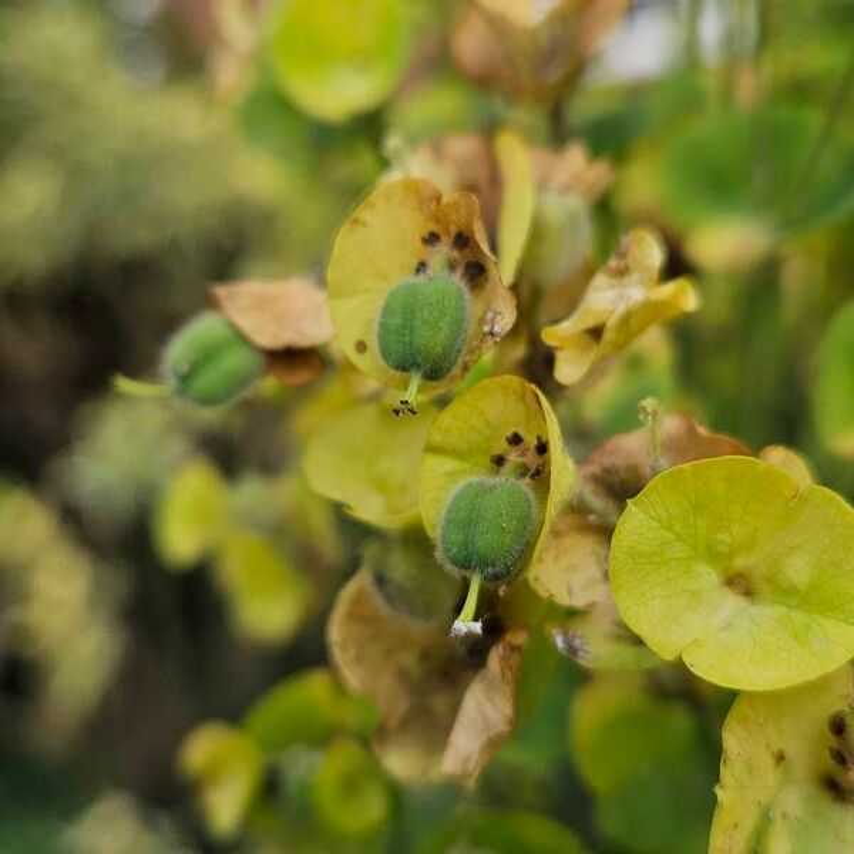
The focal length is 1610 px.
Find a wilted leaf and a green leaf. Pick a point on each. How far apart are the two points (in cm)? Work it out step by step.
Wilted leaf: pixel (396, 258), depth ≈ 9.2 cm
Green leaf: pixel (306, 712), depth ≈ 12.0 cm
Difference across the image ≈ 3.2 cm
Depth difference = 12.0 − 9.2 = 2.8 cm
Distance = √(difference across the image² + depth difference²) = √(3.2² + 2.8²) = 4.3 cm
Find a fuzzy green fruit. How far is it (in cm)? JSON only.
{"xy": [486, 528], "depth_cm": 8.4}
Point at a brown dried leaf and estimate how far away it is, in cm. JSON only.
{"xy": [635, 459], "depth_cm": 8.9}
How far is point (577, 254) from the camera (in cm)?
9.7
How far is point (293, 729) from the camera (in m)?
0.121
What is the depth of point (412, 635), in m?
0.096
